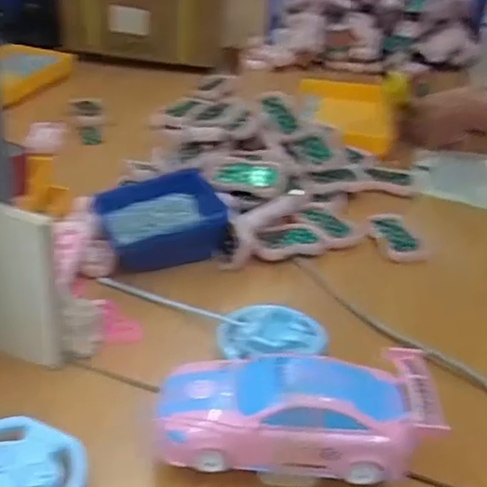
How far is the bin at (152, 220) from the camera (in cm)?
74.5
